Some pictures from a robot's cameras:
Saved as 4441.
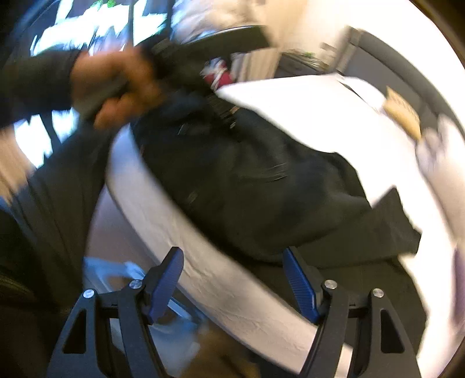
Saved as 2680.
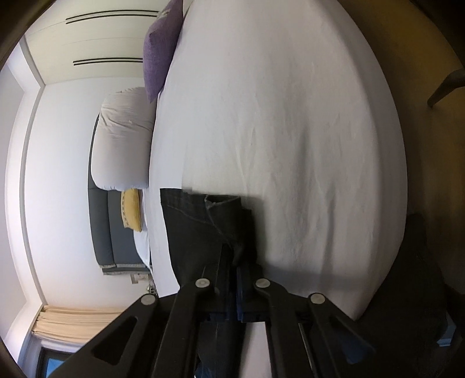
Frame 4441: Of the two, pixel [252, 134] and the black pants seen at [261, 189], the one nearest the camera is the black pants seen at [261, 189].
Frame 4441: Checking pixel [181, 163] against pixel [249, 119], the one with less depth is pixel [181, 163].
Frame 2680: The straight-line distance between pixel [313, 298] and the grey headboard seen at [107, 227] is 239cm.
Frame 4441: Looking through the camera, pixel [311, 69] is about 131cm away.
